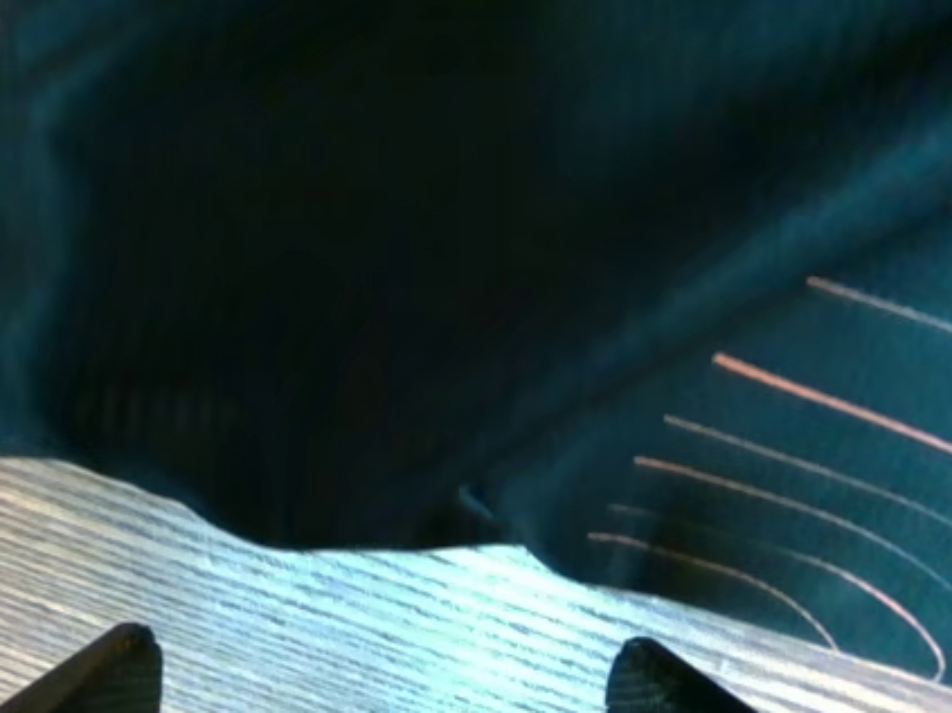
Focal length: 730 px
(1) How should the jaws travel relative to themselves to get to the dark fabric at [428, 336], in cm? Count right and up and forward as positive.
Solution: [0.6, 4.1, 1.3]
